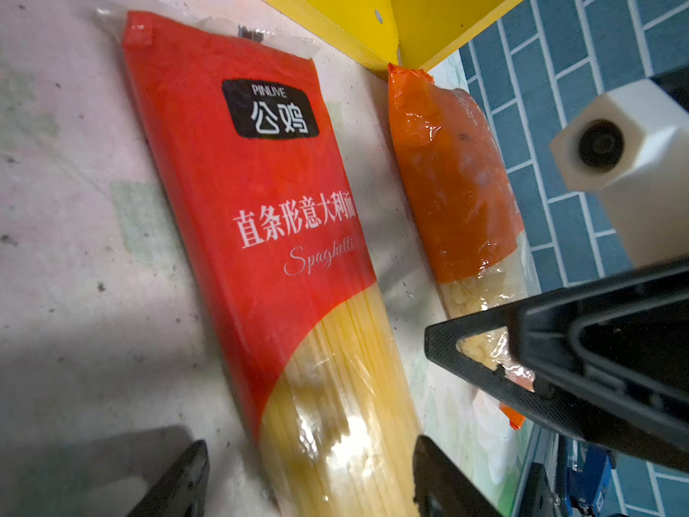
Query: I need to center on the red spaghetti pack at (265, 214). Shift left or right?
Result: left
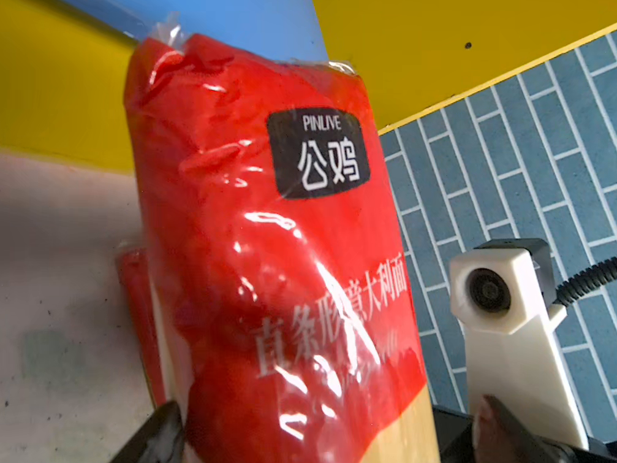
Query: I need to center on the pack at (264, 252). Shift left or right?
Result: left
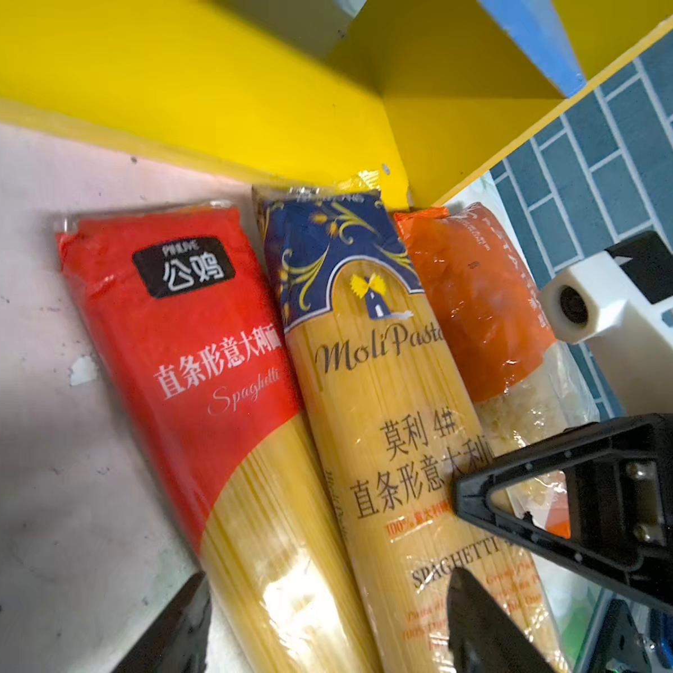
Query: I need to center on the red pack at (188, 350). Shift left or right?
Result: left
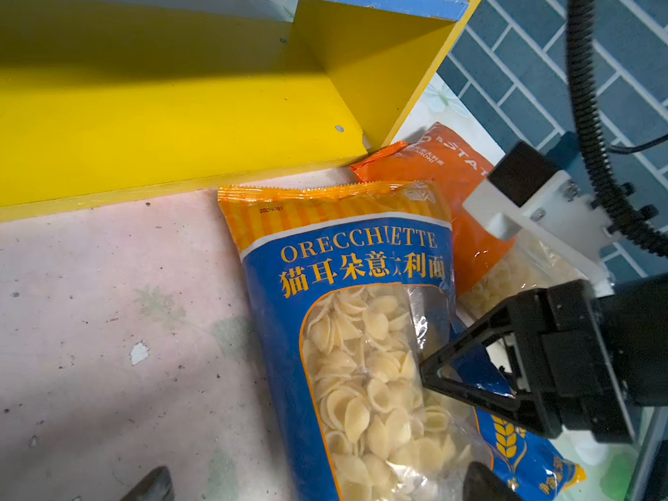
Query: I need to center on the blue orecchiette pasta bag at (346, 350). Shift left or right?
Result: right
